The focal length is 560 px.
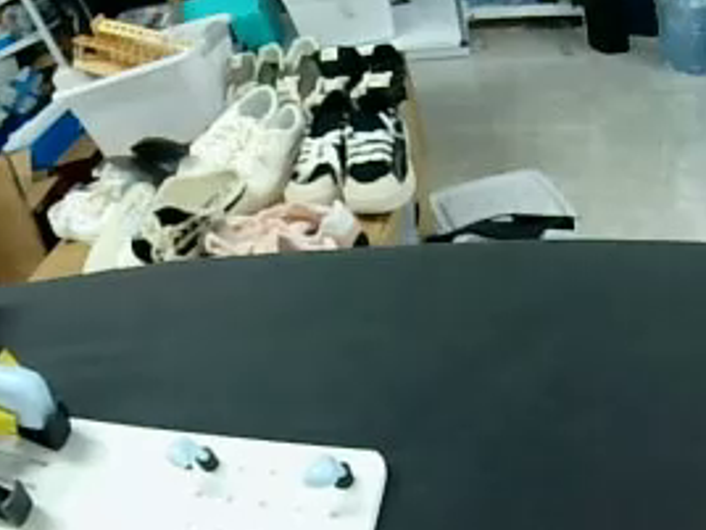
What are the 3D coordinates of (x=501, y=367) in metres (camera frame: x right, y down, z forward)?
(0.091, 0.057, 0.321)

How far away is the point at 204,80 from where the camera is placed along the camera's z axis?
1.163 metres

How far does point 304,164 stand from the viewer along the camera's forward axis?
91.5 cm

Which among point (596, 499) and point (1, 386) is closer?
point (596, 499)

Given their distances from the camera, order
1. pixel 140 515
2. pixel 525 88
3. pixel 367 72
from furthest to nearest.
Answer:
pixel 525 88, pixel 367 72, pixel 140 515

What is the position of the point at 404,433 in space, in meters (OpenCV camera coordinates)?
(0.031, 0.091, 0.299)

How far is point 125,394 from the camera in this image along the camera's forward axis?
0.360m

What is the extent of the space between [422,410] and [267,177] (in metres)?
0.704

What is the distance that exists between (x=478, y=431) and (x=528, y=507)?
0.175ft

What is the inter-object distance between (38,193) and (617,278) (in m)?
1.876

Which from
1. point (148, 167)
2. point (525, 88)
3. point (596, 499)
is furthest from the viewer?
point (525, 88)

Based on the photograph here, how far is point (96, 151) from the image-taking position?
1945 millimetres

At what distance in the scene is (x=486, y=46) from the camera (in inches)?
107.26

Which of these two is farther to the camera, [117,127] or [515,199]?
[515,199]

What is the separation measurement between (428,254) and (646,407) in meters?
0.192

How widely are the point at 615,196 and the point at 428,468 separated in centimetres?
162.3

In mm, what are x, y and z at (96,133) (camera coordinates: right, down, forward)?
(-605, -344, 1235)

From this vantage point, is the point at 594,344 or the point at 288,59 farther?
the point at 288,59

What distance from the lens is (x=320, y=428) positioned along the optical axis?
31.1cm

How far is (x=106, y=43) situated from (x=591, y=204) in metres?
1.440

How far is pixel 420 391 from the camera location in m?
0.320

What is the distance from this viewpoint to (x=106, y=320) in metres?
0.431

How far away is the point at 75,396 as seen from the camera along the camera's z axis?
368 mm
